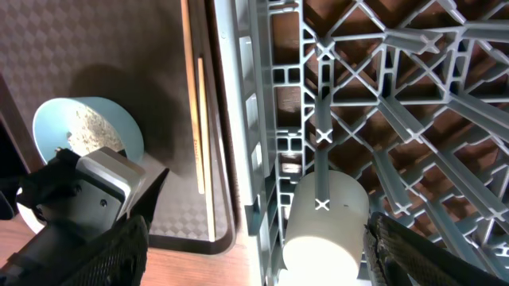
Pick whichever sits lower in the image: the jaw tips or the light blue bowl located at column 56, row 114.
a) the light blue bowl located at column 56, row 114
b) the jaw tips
b
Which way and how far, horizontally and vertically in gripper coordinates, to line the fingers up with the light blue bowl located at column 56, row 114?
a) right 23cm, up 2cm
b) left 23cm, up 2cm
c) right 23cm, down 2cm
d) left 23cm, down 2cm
d
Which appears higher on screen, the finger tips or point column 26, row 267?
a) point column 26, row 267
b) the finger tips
b
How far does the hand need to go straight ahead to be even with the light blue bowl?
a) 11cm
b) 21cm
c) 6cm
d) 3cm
b
